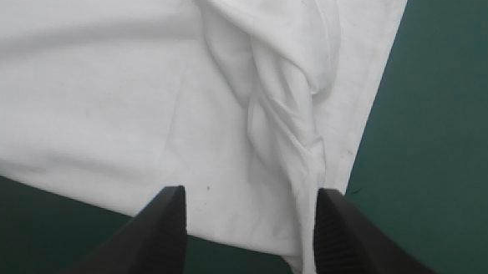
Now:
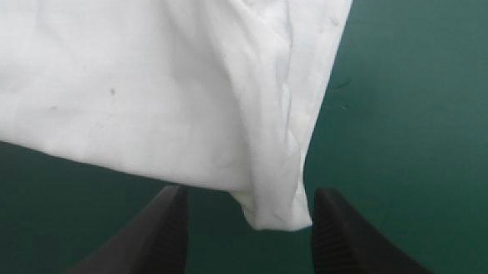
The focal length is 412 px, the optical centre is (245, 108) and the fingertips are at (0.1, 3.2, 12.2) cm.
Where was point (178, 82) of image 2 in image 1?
[251, 183]
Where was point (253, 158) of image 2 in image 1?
[303, 232]
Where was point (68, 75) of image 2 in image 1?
[184, 175]
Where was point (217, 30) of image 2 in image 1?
[284, 158]
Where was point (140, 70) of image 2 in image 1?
[230, 174]
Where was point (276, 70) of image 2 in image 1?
[317, 181]
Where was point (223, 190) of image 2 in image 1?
[279, 255]
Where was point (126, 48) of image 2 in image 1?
[220, 162]
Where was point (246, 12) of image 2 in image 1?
[302, 150]
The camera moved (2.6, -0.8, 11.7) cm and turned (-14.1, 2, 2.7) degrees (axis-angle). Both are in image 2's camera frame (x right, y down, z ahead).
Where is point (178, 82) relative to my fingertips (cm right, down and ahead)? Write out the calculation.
In image 1: (251, 183)
Lens distortion: small
Corrected for the turn = (251, 183) rotated by (14.1, -2, -2.7) degrees = (238, 81)
Parallax in x = 238 - 178 = 60 px
Pixels from centre = 238 - 245 = -7 px
Depth = (focal length * move right - pixels from centre * move ahead) / parallax = (412 * 2.6 - (-7) * 11.7) / 60 = (1071.2 - (-81.9)) / 60 = 1153.1 / 60 = 19.2 cm
Right of the camera = (x - centre x) * depth / focal length = (178 - 245) * 19.2 / 412 = -3.1 cm
Down from the camera = (y - centre y) * depth / focal length = (82 - 108) * 19.2 / 412 = -1.2 cm
From the fingertips = (right, down, depth) - fingertips = (-3.1, -1.2, 19.2) - (0.1, 3.2, 12.2) = (-3.2, -4.4, 7.0) cm
Between the fingers? no
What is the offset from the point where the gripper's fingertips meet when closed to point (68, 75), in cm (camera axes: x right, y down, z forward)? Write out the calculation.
In image 1: (184, 175)
Lens distortion: small
Corrected for the turn = (184, 175) rotated by (14.1, -2, -2.7) degrees = (171, 76)
Parallax in x = 171 - 68 = 103 px
Pixels from centre = 171 - 245 = -74 px
Depth = (focal length * move right - pixels from centre * move ahead) / parallax = (412 * 2.6 - (-74) * 11.7) / 103 = (1071.2 - (-865.8)) / 103 = 1937 / 103 = 18.8 cm
Right of the camera = (x - centre x) * depth / focal length = (68 - 245) * 18.8 / 412 = -8.1 cm
Down from the camera = (y - centre y) * depth / focal length = (75 - 108) * 18.8 / 412 = -1.5 cm
From the fingertips = (right, down, depth) - fingertips = (-8.1, -1.5, 18.8) - (0.1, 3.2, 12.2) = (-8.2, -4.7, 6.6) cm
Between the fingers? no
